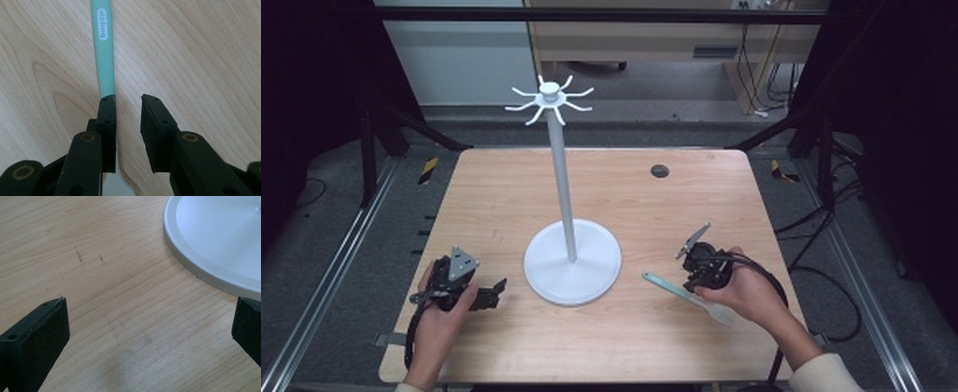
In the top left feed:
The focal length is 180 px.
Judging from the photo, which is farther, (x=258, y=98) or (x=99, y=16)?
(x=258, y=98)

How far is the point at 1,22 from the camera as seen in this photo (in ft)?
0.417

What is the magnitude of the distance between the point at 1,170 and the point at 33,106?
0.056m

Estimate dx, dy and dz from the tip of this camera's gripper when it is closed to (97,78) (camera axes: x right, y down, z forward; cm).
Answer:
(-2.4, -2.2, 2.6)

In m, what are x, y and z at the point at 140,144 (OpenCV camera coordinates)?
(0.007, 0.037, 0.145)

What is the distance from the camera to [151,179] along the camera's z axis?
146mm

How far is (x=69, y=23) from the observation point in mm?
134

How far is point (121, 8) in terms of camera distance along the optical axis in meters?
0.140

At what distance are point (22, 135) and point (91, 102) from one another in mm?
60

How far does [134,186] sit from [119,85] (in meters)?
0.083

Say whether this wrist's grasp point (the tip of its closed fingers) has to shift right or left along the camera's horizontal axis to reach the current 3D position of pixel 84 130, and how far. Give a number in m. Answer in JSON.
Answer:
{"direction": "left", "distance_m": 0.035}

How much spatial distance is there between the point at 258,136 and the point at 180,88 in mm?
78

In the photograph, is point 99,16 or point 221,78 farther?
point 221,78

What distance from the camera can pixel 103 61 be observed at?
0.135 meters

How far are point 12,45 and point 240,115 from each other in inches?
7.55

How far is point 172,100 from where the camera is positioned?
0.147 metres

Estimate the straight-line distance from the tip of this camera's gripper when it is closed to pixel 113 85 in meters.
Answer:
0.033

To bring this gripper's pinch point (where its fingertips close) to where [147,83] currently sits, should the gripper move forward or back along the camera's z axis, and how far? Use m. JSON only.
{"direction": "forward", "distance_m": 0.032}

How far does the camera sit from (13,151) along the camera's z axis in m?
0.131

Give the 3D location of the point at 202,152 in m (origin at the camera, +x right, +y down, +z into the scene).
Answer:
(0.025, 0.019, 0.065)

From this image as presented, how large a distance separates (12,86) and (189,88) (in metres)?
0.141

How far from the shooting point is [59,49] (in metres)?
0.134

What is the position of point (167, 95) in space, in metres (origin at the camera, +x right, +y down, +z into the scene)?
(0.030, -0.002, 0.147)

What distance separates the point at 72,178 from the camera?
4.9 cm
